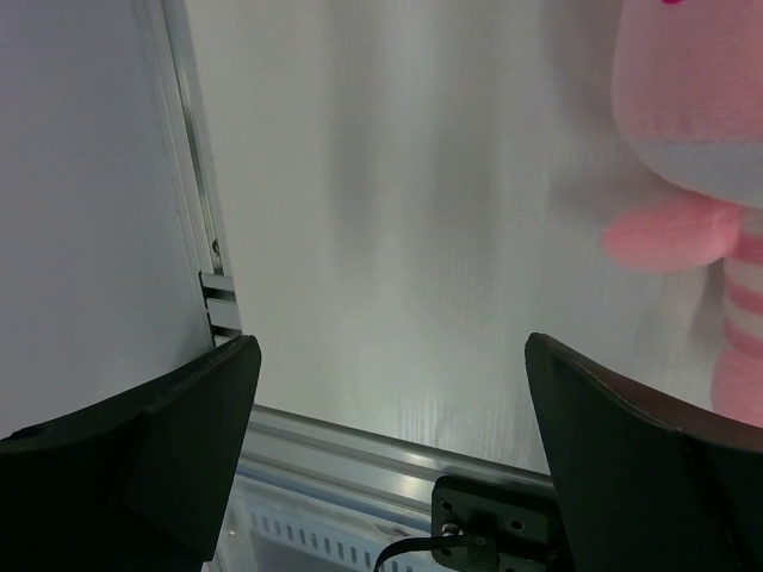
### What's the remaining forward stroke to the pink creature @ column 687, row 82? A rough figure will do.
3 centimeters

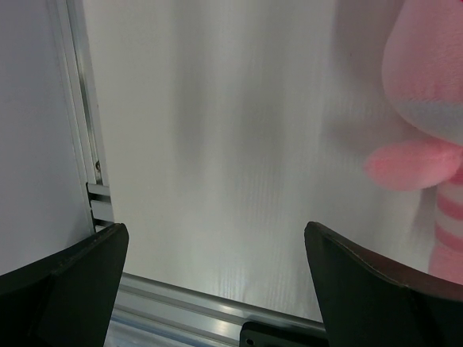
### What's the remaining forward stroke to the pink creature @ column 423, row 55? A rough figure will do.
3 centimeters

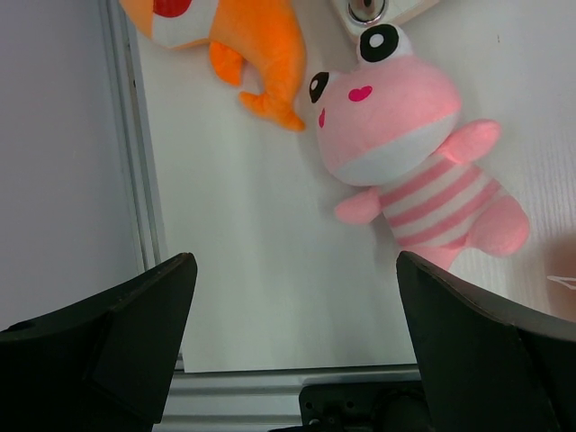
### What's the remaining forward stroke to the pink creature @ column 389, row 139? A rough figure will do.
11 centimeters

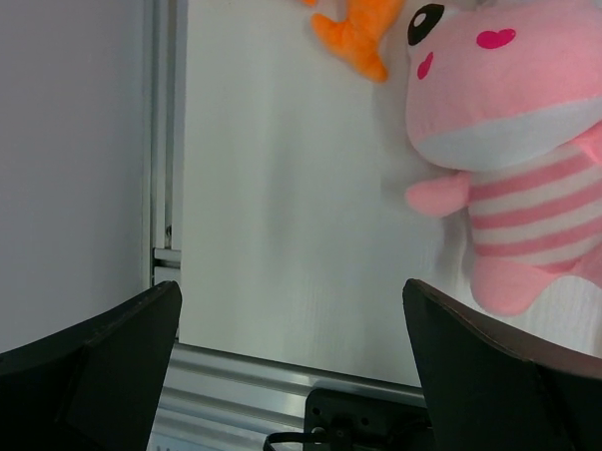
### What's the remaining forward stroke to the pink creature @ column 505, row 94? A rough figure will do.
10 centimeters

